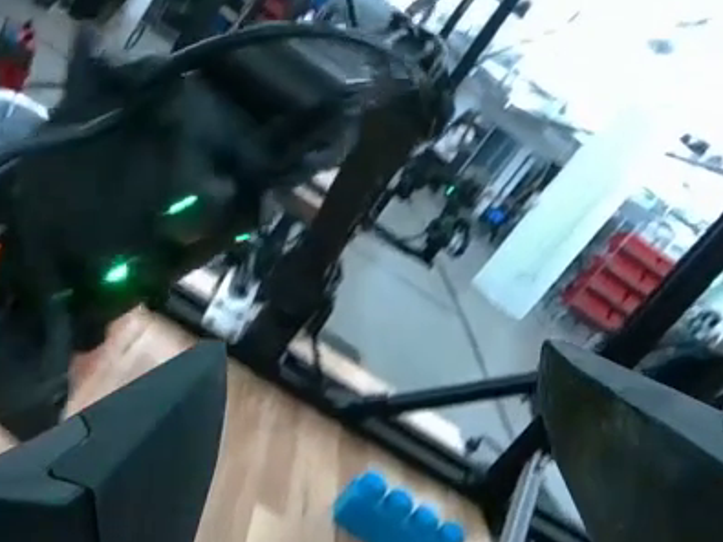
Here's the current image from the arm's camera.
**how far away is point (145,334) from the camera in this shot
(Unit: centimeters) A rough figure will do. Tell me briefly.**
Somewhere near 66cm.

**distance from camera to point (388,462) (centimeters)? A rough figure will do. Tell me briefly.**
It's roughly 76cm from the lens.

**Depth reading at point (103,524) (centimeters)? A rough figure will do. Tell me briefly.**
About 6cm from the camera.

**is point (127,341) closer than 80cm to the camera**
yep

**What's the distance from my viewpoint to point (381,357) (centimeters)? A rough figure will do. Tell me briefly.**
Depth: 332cm.

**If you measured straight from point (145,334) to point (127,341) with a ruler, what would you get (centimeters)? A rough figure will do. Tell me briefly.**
approx 3cm

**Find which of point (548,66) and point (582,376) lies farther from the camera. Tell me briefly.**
My answer is point (548,66).

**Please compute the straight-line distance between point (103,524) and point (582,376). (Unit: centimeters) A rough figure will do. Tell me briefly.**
Close to 7cm.

